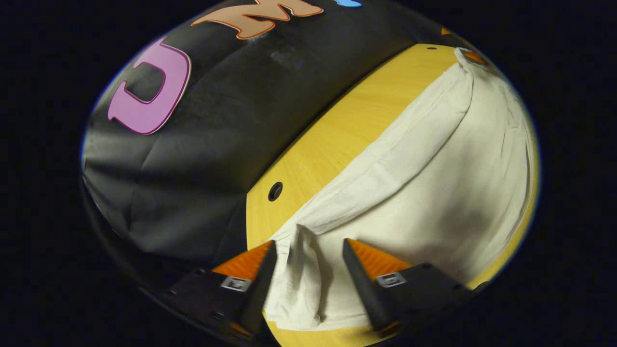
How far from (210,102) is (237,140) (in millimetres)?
133

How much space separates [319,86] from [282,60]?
0.429ft

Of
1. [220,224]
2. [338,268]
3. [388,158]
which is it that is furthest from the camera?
[220,224]

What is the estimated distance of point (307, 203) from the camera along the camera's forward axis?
233 millimetres

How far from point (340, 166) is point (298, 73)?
292 millimetres

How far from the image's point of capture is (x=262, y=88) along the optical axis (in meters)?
0.299

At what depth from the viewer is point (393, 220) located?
134 mm

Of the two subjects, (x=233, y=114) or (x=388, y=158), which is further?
(x=233, y=114)

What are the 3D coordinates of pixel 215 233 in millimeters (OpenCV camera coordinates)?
(-315, 217, 422)

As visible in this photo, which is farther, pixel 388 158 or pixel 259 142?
pixel 259 142

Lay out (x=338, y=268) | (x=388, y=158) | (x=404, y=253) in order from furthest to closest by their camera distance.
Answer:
(x=388, y=158) > (x=338, y=268) > (x=404, y=253)

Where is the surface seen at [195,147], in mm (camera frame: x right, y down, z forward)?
(-278, -81, 301)

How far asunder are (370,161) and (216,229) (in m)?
0.506

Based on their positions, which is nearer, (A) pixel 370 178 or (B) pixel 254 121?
(A) pixel 370 178

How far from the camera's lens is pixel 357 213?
0.161m

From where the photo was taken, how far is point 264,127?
1.198 feet

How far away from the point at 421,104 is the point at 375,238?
23.4 cm

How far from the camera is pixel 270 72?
280mm

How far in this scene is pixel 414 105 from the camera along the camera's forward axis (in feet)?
0.592

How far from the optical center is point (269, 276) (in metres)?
0.095

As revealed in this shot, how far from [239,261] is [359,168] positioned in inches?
7.08

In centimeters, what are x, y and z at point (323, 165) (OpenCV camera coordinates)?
(2.8, -2.4, 28.8)

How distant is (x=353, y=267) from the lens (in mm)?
96
